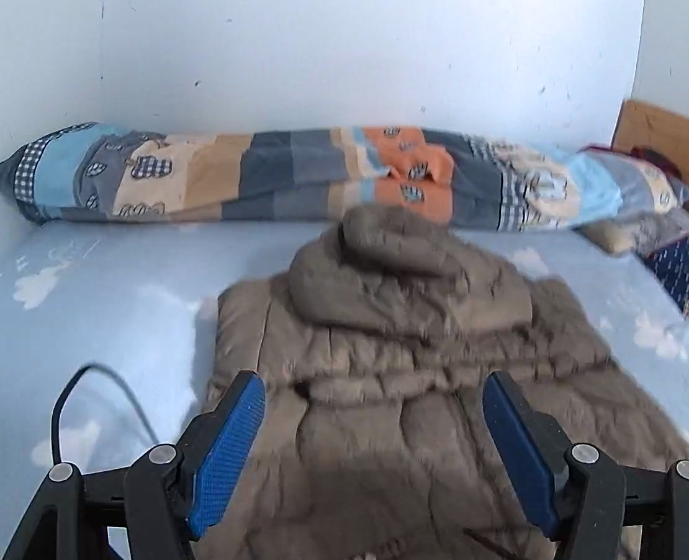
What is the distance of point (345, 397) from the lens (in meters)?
0.362

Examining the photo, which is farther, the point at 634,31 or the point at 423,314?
the point at 634,31

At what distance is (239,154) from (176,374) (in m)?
0.524

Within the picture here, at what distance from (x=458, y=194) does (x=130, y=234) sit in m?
0.710

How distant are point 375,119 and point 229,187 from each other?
1.990 feet

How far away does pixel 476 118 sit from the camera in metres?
1.154

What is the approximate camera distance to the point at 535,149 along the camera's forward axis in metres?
0.974

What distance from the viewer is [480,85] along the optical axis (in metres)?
1.092

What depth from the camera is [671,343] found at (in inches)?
19.23

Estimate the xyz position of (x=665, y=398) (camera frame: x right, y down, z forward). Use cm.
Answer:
(45.0, 17.2, 38.3)

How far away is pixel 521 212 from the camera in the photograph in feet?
2.628

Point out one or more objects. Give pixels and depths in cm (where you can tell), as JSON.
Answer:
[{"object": "long patchwork bolster", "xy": [266, 177], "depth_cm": 75.9}, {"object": "brown puffer jacket", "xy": [427, 421], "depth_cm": 35.1}, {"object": "thin black cable", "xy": [92, 367]}, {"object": "pale blue bed sheet", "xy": [86, 308], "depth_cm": 50.6}]

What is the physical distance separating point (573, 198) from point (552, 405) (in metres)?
0.593

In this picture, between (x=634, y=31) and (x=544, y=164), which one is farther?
(x=634, y=31)

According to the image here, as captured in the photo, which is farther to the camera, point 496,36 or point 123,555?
point 496,36

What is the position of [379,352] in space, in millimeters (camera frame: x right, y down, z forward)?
(34, 71, 370)

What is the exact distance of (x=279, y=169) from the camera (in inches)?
30.16

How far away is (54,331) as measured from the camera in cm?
45.2
